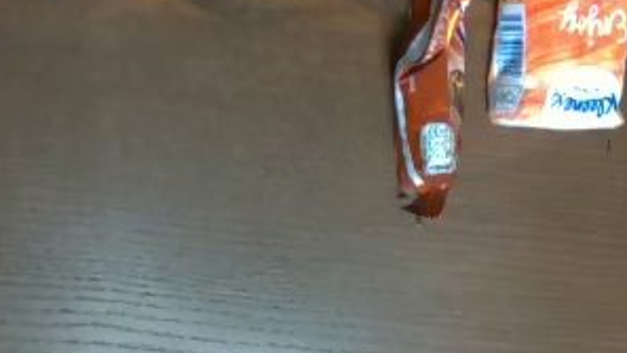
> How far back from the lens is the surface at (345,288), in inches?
12.0 in.
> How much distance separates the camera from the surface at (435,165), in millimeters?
259 mm.
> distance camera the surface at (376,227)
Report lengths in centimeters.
30.4 cm.
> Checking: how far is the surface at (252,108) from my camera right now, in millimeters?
292 mm.
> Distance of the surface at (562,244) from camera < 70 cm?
Yep.
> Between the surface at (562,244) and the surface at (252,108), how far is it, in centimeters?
15.5 cm.
